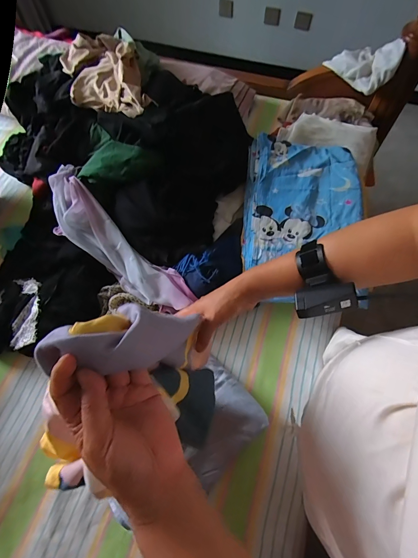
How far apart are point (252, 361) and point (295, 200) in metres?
0.418

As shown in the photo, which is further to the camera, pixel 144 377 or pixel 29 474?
pixel 29 474

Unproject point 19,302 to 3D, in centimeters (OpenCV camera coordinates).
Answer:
(-44.3, 5.4, 69.5)

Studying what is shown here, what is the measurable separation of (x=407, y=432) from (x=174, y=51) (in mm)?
2443

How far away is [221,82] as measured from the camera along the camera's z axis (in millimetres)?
959

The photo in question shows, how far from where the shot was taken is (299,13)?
171.7 centimetres

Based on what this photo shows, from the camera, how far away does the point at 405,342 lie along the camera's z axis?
318mm

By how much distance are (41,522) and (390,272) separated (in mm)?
751

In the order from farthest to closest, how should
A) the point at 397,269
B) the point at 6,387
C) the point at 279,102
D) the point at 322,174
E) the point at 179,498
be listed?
the point at 279,102, the point at 322,174, the point at 6,387, the point at 397,269, the point at 179,498

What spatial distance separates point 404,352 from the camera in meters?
0.305

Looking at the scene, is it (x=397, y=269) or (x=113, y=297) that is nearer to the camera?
(x=397, y=269)

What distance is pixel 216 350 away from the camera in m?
0.695

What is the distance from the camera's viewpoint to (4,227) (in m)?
0.853

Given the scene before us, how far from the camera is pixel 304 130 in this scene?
0.887 metres

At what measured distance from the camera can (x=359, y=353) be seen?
347mm

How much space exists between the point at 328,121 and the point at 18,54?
3.481ft

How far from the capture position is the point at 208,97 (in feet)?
2.652

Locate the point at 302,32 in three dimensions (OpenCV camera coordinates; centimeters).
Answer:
(58.9, -155.2, 187.5)

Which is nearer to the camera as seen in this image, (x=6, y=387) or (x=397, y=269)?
(x=397, y=269)

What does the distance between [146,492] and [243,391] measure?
424 mm

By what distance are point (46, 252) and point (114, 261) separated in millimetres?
198

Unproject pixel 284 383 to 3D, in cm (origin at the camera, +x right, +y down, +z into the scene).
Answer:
(16.8, 23.3, 66.6)

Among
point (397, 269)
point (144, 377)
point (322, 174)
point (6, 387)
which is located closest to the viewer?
point (144, 377)
